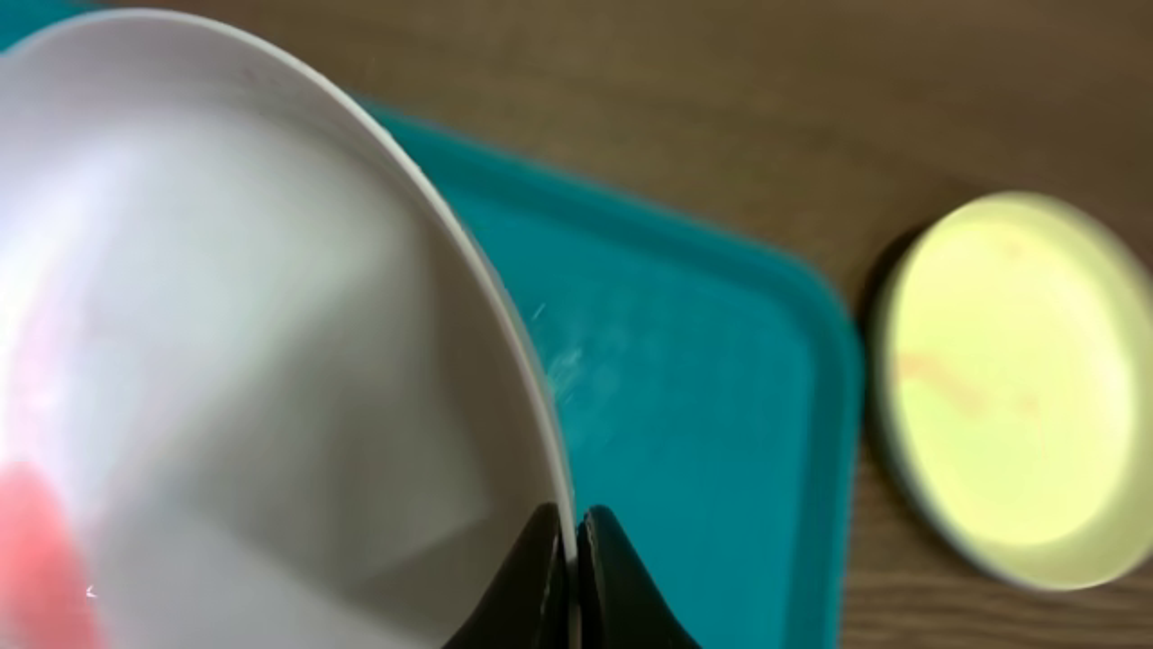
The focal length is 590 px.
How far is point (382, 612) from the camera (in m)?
0.113
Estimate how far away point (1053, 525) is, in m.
0.275
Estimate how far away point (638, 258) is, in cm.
25.2
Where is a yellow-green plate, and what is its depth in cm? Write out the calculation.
Location: (1009, 390)
Endpoints: (1005, 191), (1005, 581)
Size in pixels = 581 - 191 = 390 px
Physical size ≈ 18.4 cm
Depth = focal length × physical size / size in pixels = 590 × 18.4 / 390 = 27.8 cm
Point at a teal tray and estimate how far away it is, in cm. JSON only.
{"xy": [701, 361], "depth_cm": 25.1}
